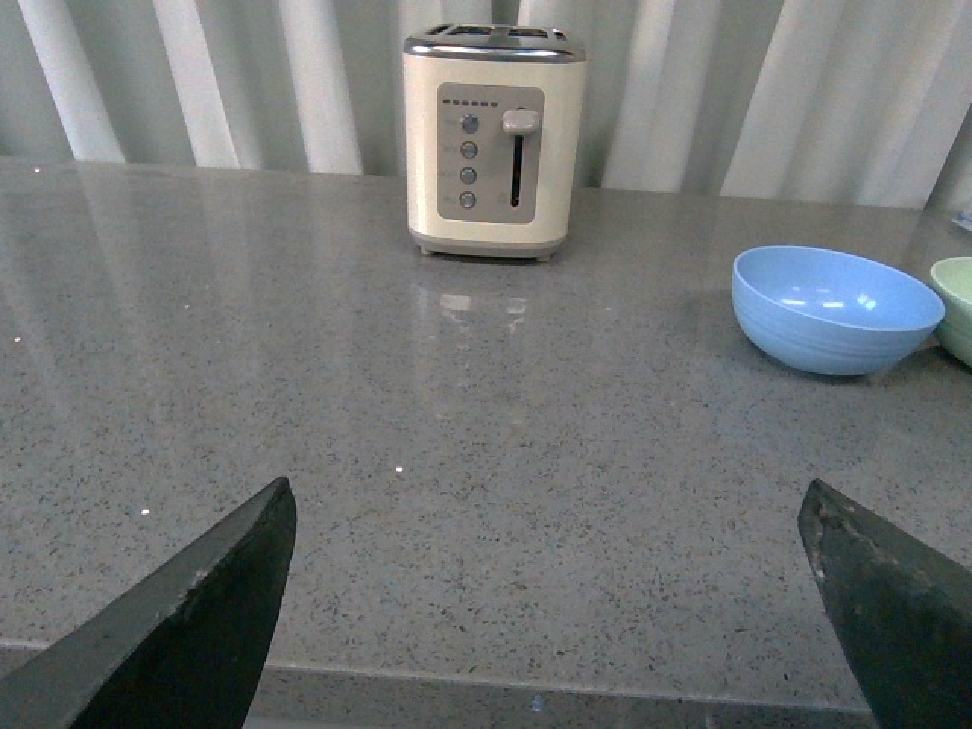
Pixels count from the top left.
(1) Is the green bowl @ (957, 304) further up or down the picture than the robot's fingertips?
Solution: In the picture, the green bowl @ (957, 304) appears further up.
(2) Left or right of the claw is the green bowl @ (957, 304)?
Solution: For the green bowl @ (957, 304), it's right.
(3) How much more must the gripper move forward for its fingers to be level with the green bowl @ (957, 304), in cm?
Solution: Approximately 30.2 centimetres.
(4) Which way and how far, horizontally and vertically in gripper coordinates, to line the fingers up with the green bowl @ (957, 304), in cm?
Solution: Go 31.5 centimetres right and 9.5 centimetres down.
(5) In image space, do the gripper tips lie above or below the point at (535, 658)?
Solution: The gripper tips appear above the point at (535, 658) in the frame.
